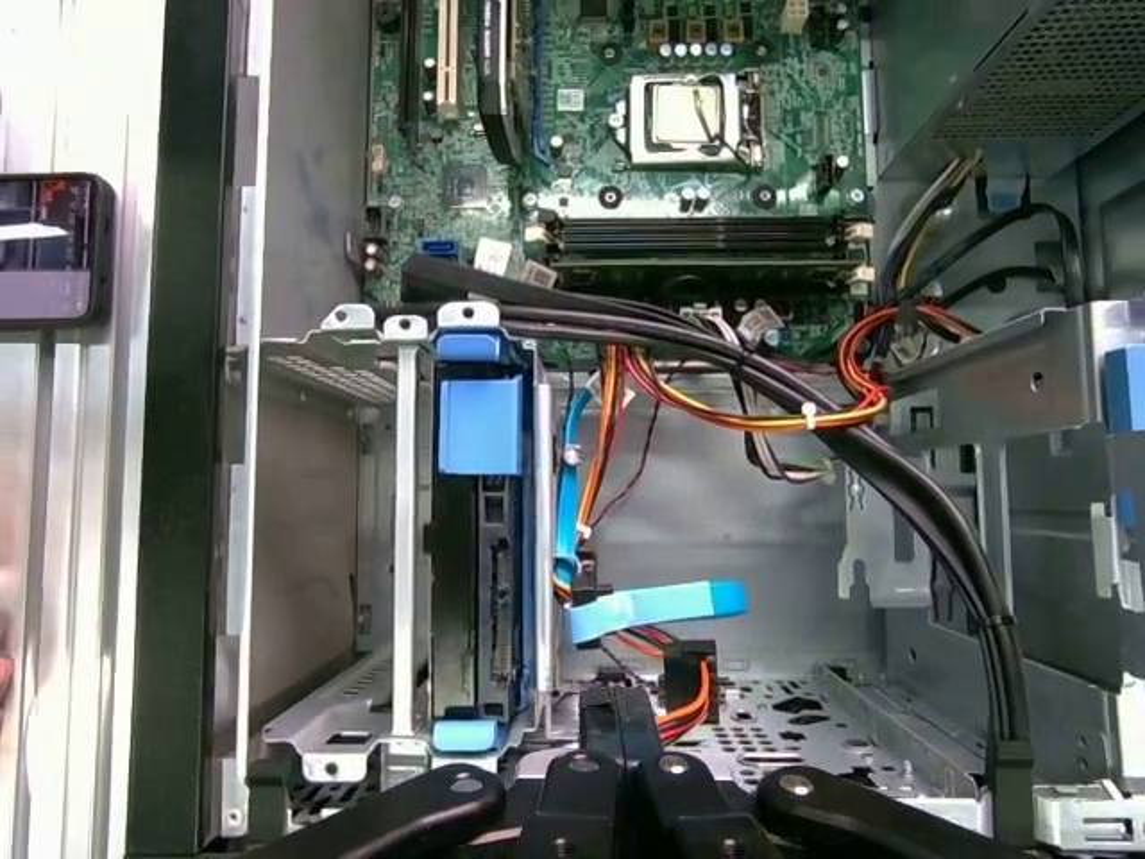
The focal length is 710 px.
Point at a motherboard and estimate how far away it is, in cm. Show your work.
Pixel: (650, 151)
Edges: (369, 176), (866, 176)
Size in the image = 866 - 369 = 497 px
Actual size ~ 24.3 cm
Depth = focal length * actual size / size in the image = 710 * 24.3 / 497 = 34.7 cm
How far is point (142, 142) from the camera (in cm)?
37.1
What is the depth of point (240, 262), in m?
0.19
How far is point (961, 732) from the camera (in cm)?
25.6
